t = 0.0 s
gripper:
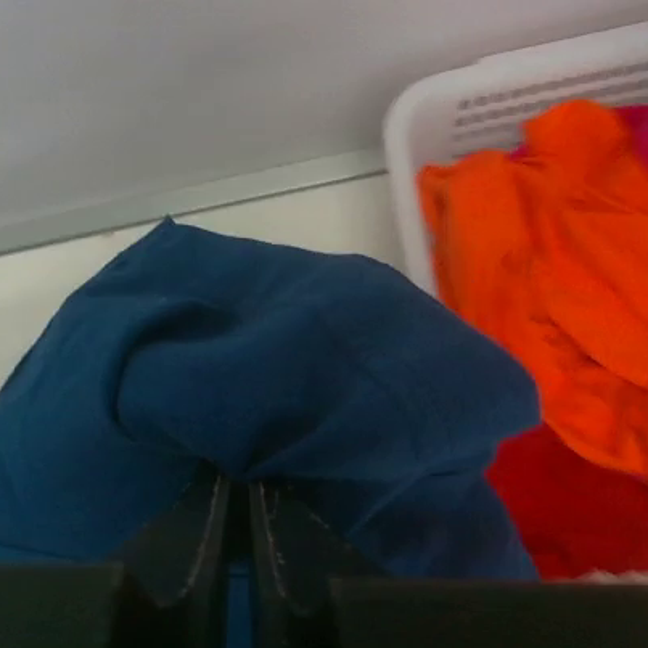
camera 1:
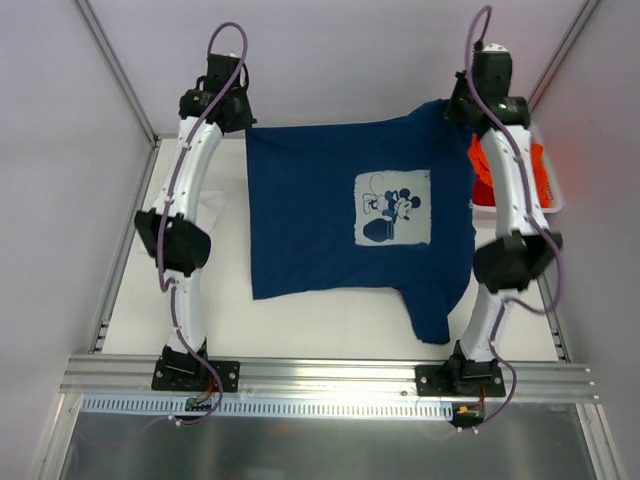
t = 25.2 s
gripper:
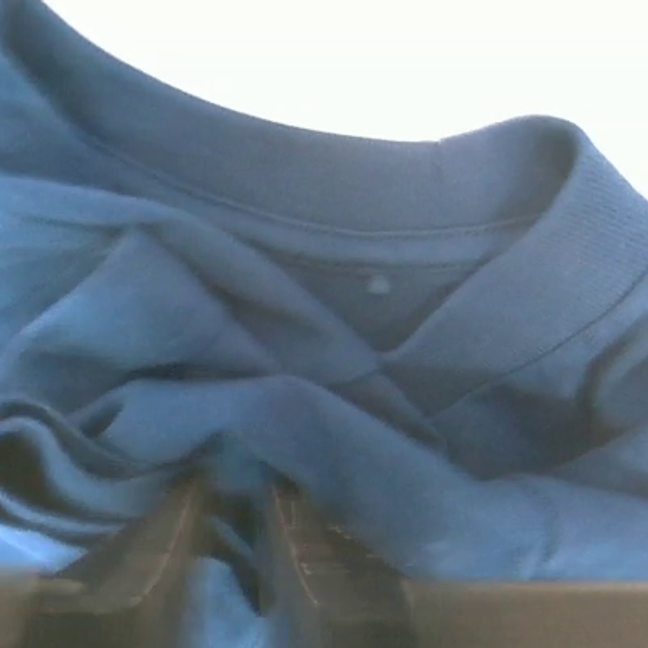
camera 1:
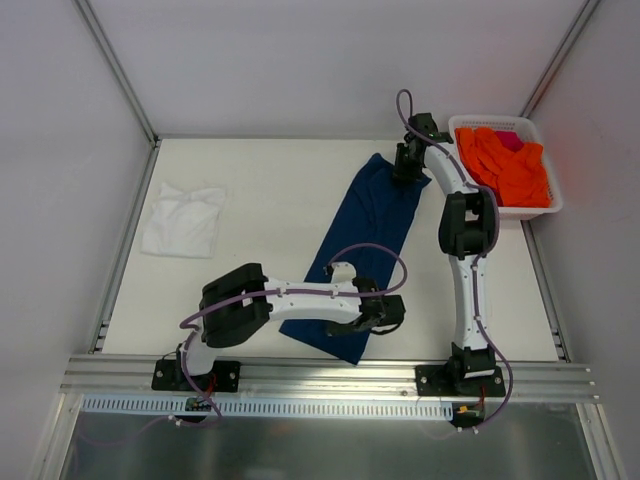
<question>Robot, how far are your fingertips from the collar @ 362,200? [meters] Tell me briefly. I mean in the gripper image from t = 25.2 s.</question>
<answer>approx 0.065 meters</answer>
